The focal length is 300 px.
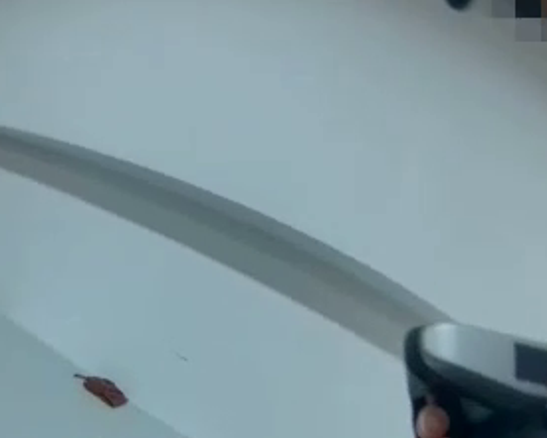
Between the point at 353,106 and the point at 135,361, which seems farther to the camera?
the point at 353,106

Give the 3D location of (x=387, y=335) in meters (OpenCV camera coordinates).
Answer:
(0.347, 0.314, 0.881)

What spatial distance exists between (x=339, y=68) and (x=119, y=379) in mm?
1165

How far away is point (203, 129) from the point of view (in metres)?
0.862

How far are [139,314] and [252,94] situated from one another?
73.2cm

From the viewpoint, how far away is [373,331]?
2.886 ft

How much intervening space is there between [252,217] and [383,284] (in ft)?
1.267

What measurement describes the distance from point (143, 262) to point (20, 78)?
898mm

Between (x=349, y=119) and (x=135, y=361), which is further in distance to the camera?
(x=349, y=119)

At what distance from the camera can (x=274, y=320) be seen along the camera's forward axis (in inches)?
33.40

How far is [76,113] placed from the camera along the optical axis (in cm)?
84.2

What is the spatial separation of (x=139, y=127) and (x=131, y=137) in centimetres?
4.0

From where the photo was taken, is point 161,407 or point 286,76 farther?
point 286,76

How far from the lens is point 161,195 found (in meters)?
0.900

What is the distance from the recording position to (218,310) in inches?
32.79

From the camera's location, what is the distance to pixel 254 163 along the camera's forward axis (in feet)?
2.761

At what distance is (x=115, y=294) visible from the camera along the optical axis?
31.56 inches

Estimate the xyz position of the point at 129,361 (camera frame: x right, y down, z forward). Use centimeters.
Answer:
(-40.2, 41.8, 74.6)

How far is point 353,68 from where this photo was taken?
98.7cm

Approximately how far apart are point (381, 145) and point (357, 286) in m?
0.391

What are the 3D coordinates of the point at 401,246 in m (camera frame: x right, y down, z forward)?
(0.332, 0.060, 0.834)
